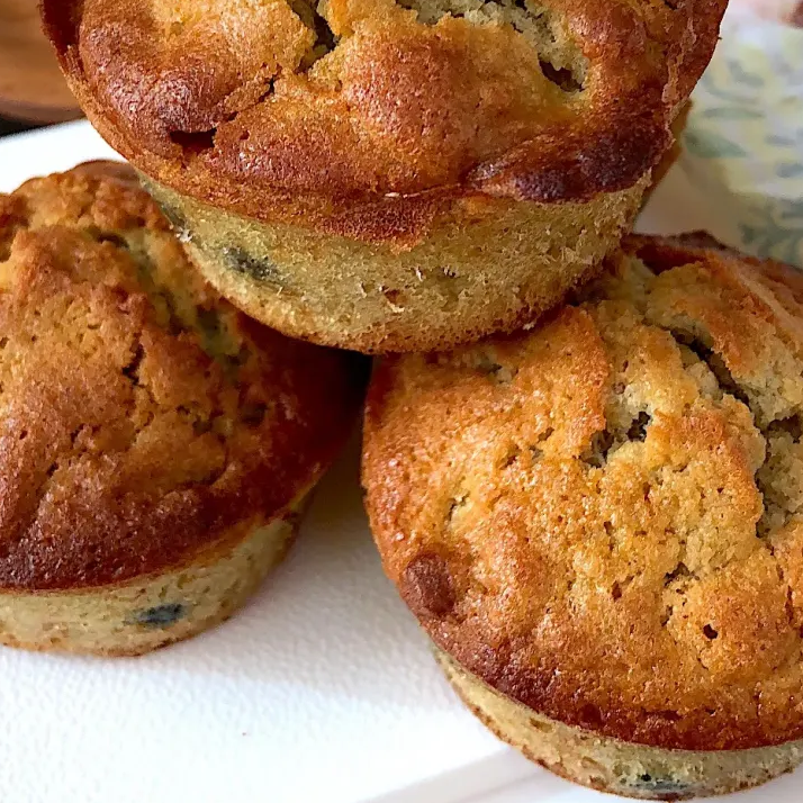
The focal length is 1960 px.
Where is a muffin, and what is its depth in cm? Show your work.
Position in the image: (399, 54)
Endpoints: (77, 95), (722, 8)
Size in the image = √((722 - 77)² + (95 - 8)²) = 651 px
Actual size ≈ 7.8 cm
Distance from the camera = focal length × actual size / size in the image = 1960 × 7.8 / 651 = 23.5 cm
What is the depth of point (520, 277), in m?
0.241
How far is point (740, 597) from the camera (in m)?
0.232
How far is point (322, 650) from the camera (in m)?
0.256
